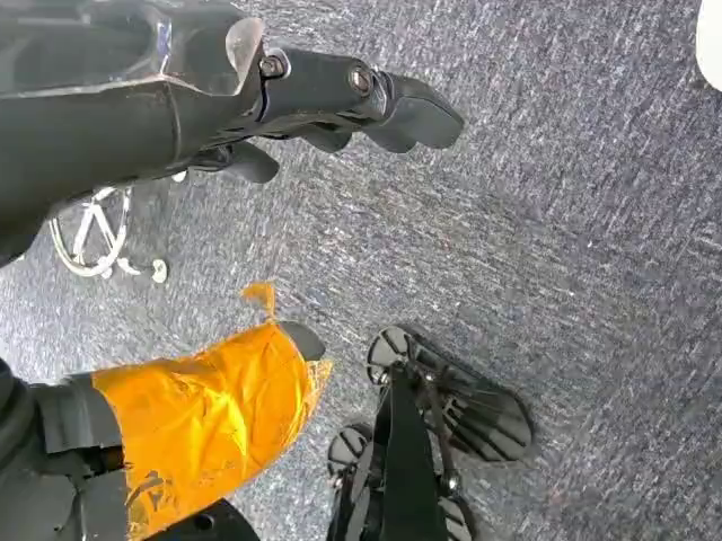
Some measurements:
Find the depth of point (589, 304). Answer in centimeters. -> 55.3 centimeters
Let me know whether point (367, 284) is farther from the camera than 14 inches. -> Yes
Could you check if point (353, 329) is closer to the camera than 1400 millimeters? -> Yes
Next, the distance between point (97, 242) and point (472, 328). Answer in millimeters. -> 831 millimeters
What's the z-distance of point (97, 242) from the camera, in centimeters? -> 102.6 centimeters
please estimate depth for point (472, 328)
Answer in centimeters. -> 62.7 centimeters
